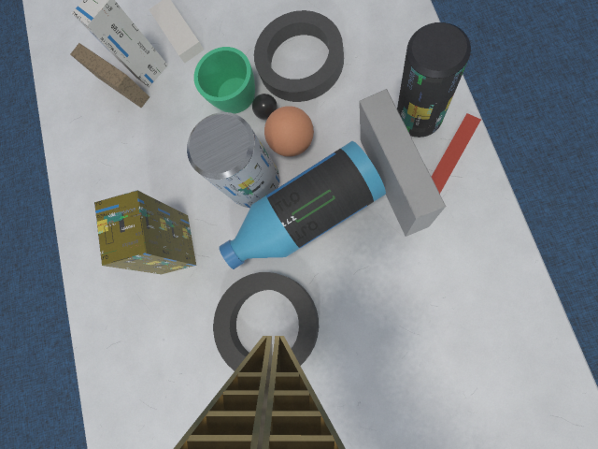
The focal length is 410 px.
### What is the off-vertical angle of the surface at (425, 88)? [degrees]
roughly 0 degrees

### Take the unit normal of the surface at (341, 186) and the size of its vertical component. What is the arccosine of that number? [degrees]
roughly 18 degrees

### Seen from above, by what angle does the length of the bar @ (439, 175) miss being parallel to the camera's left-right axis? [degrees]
roughly 59 degrees

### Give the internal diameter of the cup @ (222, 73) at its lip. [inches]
roughly 2 inches

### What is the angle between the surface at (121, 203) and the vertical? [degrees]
roughly 90 degrees

